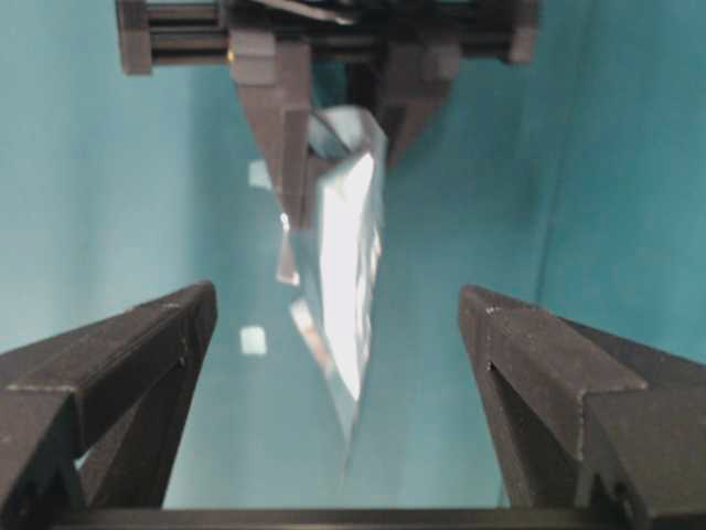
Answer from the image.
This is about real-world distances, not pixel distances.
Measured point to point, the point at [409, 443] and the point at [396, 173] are 16.3 cm apart.
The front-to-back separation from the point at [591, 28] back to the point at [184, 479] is 7.2 cm.
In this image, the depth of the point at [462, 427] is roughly 42.3 cm.
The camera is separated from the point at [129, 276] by 36.5 cm.
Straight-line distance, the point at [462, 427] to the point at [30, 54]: 30.0 cm.
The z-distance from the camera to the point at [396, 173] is 36.0 cm.
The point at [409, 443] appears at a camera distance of 42.3 cm.
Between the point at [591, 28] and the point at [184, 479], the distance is 32.5 cm.
